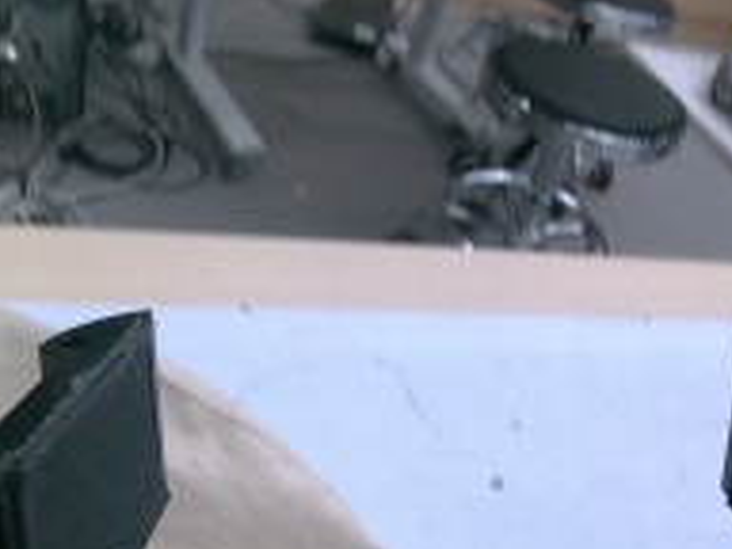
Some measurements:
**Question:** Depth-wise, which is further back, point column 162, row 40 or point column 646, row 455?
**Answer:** Point column 162, row 40

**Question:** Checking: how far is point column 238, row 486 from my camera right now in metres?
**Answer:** Around 0.19 m

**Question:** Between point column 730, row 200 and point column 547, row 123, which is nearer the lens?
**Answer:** Point column 547, row 123

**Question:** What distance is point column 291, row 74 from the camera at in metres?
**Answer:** Around 2.14 m

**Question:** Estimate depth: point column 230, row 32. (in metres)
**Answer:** Around 2.25 m

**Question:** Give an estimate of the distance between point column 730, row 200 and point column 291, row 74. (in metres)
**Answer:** Around 1.18 m

